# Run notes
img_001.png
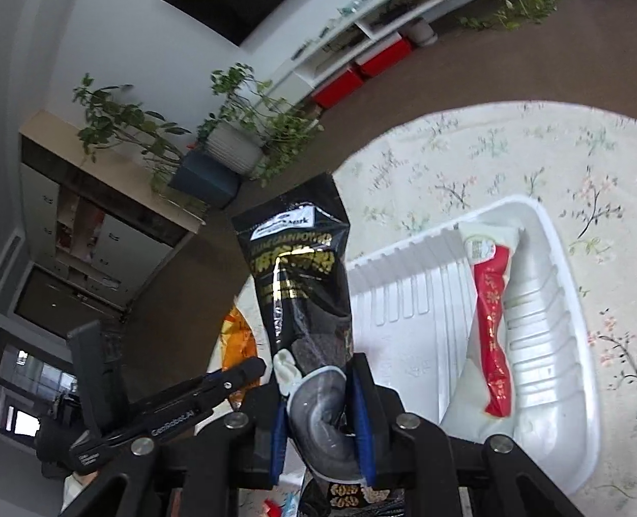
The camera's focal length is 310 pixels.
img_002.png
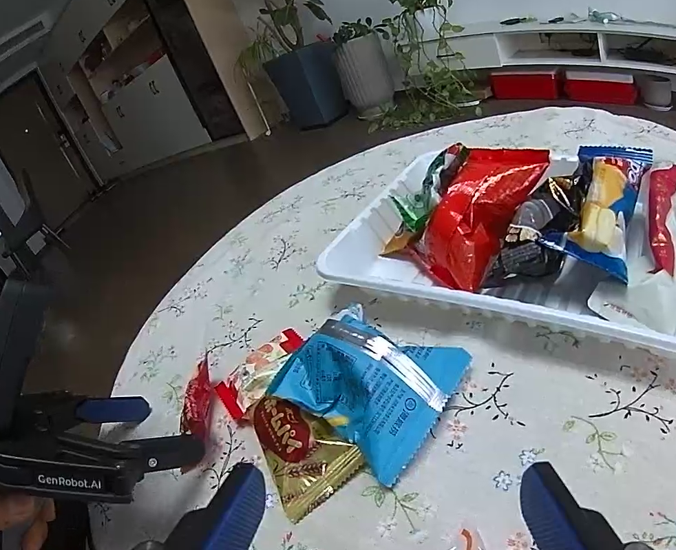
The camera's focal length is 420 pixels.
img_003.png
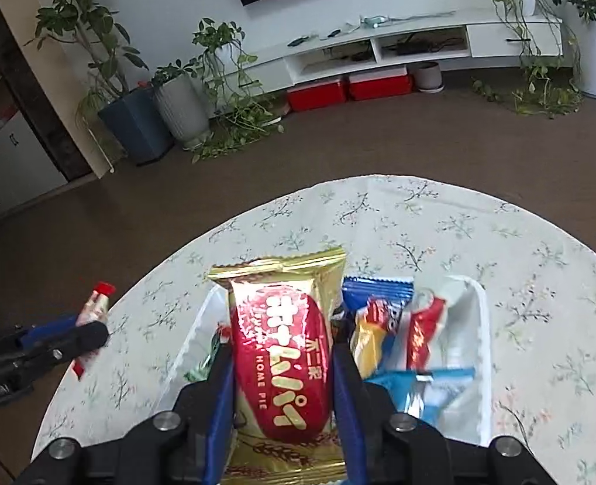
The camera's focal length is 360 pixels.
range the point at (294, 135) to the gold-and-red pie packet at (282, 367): 189.1 cm.
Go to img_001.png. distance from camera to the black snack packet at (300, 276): 10.5 cm.
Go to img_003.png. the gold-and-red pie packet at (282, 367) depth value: 10.1 cm.
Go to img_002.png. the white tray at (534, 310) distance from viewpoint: 19.1 cm.
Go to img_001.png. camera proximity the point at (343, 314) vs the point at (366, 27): The point at (343, 314).
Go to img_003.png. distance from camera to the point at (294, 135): 188.9 cm.
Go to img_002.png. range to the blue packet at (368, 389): 18.3 cm.
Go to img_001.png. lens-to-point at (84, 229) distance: 313.4 cm.
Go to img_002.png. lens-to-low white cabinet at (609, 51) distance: 148.6 cm.
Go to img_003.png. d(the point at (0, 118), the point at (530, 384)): 417.6 cm.
